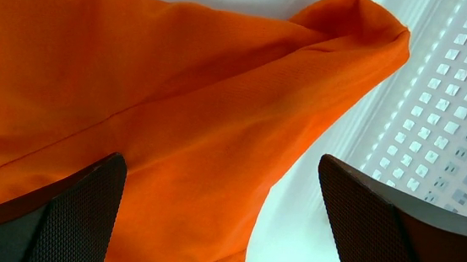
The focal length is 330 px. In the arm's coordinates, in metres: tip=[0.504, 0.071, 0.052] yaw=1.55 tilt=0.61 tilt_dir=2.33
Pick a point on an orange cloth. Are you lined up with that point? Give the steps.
Orange cloth: at (210, 98)
Going straight down, the gripper lands at: (207, 144)
Gap right in the picture ≈ 0.002 m
Gap up in the picture ≈ 0.024 m
Picture right, in the arm's axes = (cos(yaw), sin(yaw)) = (cos(1.55), sin(1.55)) = (0.021, 1.000)
Picture up, in the arm's axes = (-sin(yaw), cos(yaw)) = (-1.000, 0.021)
Move = gap right × picture right + gap up × picture up = 0.002 × (0.021, 1.000) + 0.024 × (-1.000, 0.021) = (-0.024, 0.003) m
Goal = tip + move = (0.504, 0.071) + (-0.024, 0.003) = (0.480, 0.074) m
Length of the move = √((-0.024)² + 0.003²) = 0.024 m
Lined up (within 0.02 m)? 0.024 ≥ 0.02, so no
